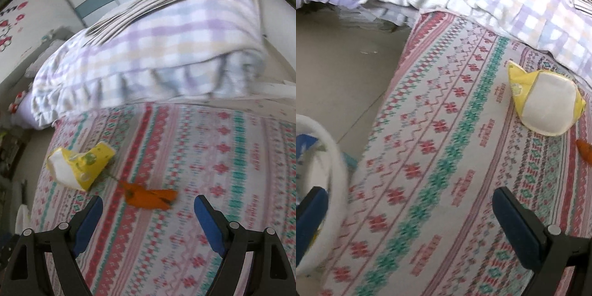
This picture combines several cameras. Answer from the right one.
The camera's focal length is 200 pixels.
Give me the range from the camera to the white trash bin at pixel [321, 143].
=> 17.1 cm
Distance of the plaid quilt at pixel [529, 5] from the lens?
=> 24.2 cm
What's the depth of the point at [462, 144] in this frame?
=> 20.0 cm
